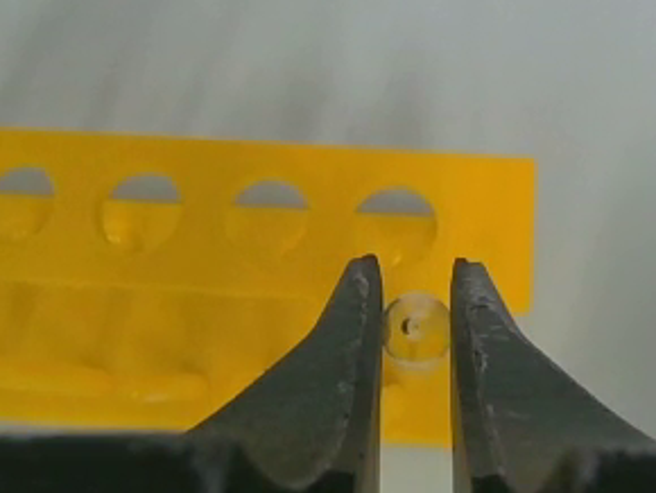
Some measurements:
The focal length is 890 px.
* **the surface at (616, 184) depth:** 30 cm
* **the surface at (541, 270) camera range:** 30 cm
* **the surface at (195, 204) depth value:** 22 cm
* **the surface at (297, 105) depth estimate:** 32 cm
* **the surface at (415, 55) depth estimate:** 32 cm
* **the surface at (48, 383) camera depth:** 30 cm
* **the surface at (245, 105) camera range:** 32 cm
